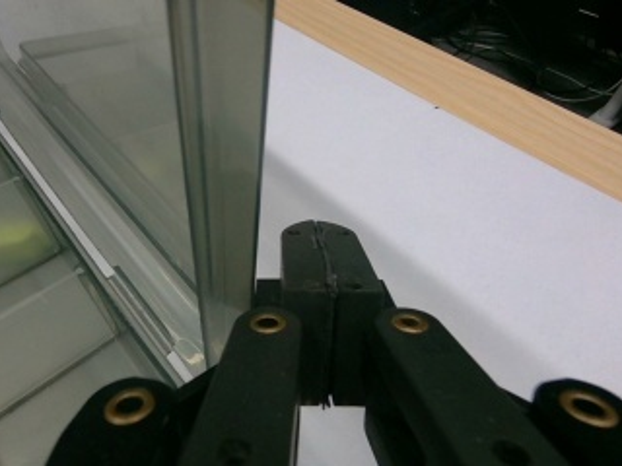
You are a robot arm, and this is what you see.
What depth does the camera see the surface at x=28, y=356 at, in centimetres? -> 11.7 cm from the camera.
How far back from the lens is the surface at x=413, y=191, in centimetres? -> Approximately 20.4 cm.
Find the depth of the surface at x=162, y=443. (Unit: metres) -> The depth is 0.049 m.
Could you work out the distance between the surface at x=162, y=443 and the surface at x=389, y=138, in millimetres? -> Somewhere around 203 mm.
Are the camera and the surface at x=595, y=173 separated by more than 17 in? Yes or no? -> no
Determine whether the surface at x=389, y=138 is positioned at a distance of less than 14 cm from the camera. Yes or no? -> no
